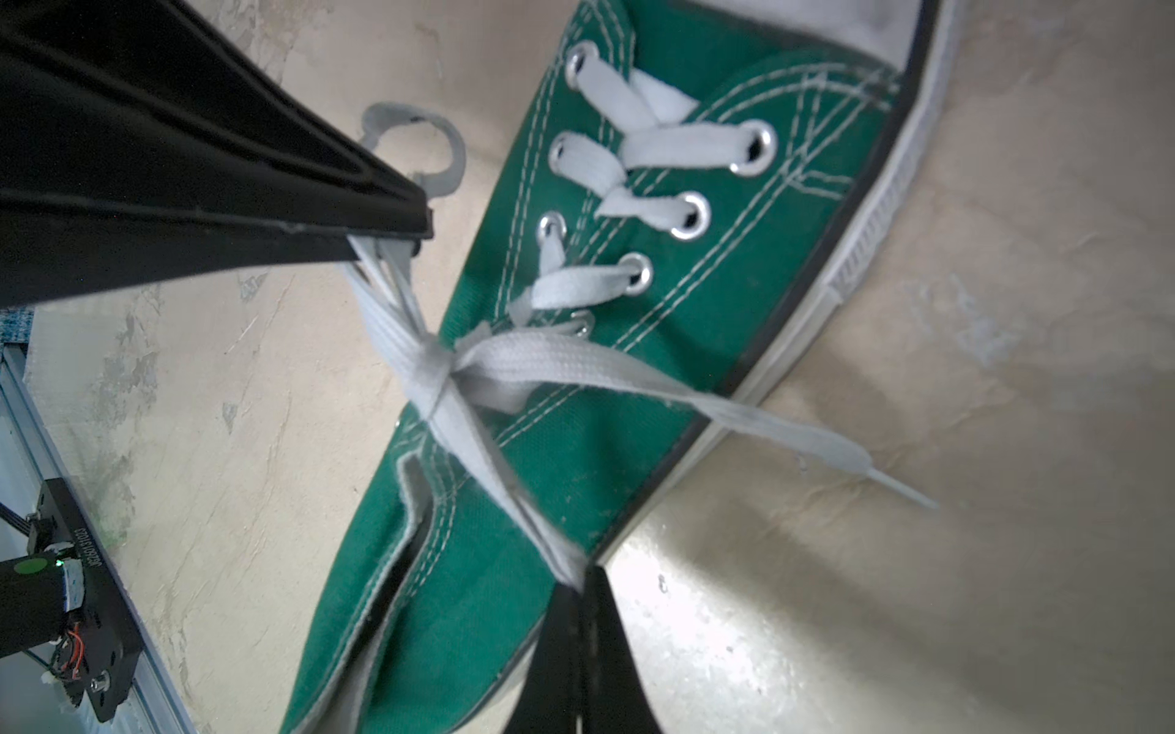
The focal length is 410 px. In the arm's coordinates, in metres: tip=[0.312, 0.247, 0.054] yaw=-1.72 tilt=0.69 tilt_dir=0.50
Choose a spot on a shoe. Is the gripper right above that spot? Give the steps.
Shoe: pixel (719, 146)
Spot straight below the gripper: (631, 541)
Error right in the picture ≈ 0.033 m
Error up in the picture ≈ 0.090 m
Picture right, in the arm's axes = (cos(yaw), sin(yaw)) = (cos(-1.72), sin(-1.72)) = (-0.149, -0.989)
Picture up, in the arm's axes = (-sin(yaw), cos(yaw)) = (0.989, -0.149)
Move = error right · picture right + error up · picture up = 0.033 · (-0.149, -0.989) + 0.090 · (0.989, -0.149) = (0.084, -0.046) m
Target = tip + move = (0.312, 0.247) + (0.084, -0.046) = (0.396, 0.201) m
Distance to move = √(0.084² + (-0.046)²) = 0.096 m
Lined up (within 0.02 m)? 0.096 ≥ 0.02, so no
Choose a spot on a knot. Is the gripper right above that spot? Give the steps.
Knot: pixel (426, 383)
Spot straight below the gripper: (631, 541)
Error right in the picture ≈ -0.021 m
Error up in the picture ≈ 0.045 m
Picture right, in the arm's axes = (cos(yaw), sin(yaw)) = (cos(-1.72), sin(-1.72)) = (-0.149, -0.989)
Picture up, in the arm's axes = (-sin(yaw), cos(yaw)) = (0.989, -0.149)
Move = error right · picture right + error up · picture up = -0.021 · (-0.149, -0.989) + 0.045 · (0.989, -0.149) = (0.048, 0.014) m
Target = tip + move = (0.312, 0.247) + (0.048, 0.014) = (0.360, 0.261) m
Distance to move = √(0.048² + 0.014²) = 0.050 m
Lined up (within 0.02 m)? 0.050 ≥ 0.02, so no
